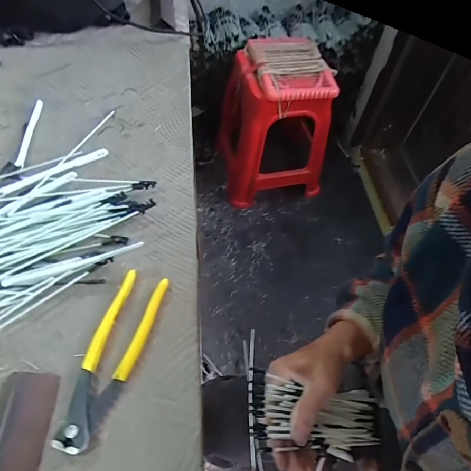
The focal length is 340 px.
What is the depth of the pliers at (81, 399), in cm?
32.2
